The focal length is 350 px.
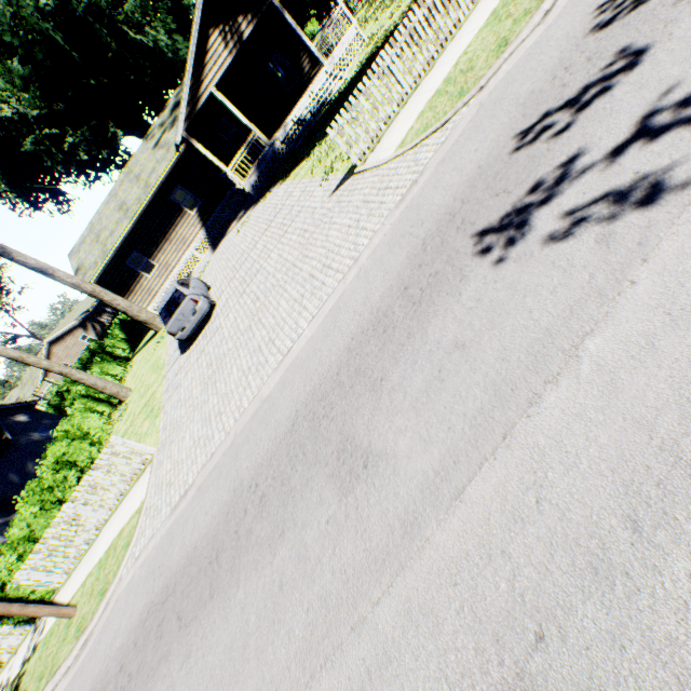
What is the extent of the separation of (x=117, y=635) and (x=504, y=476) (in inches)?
318

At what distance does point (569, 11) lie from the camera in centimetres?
591

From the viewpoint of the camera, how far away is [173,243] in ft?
74.1

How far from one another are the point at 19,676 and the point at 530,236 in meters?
15.6

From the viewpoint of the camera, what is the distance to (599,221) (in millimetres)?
3541

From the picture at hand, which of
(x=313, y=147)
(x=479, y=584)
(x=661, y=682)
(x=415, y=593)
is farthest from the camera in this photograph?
(x=313, y=147)

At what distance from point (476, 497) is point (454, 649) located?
44.5 inches

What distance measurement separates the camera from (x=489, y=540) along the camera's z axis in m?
2.86

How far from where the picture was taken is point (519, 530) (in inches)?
108

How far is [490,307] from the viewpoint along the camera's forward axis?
4008 mm

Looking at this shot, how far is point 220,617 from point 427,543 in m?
3.46

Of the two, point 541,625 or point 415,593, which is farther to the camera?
point 415,593

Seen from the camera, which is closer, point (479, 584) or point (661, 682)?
point (661, 682)

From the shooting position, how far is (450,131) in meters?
6.81

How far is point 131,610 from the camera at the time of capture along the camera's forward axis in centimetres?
668

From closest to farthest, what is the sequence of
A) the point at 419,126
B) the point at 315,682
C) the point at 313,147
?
the point at 315,682, the point at 419,126, the point at 313,147

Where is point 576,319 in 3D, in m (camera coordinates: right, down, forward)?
(2.16, -0.25, 3.23)

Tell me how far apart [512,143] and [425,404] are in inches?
167

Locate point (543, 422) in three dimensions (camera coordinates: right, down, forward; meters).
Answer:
(1.72, 0.67, 3.00)

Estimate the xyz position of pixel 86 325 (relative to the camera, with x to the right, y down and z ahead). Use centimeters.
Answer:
(-3663, -283, 4894)

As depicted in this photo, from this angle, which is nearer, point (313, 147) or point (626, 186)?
point (626, 186)

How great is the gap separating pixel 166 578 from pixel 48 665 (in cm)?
528

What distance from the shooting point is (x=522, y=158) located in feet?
16.0
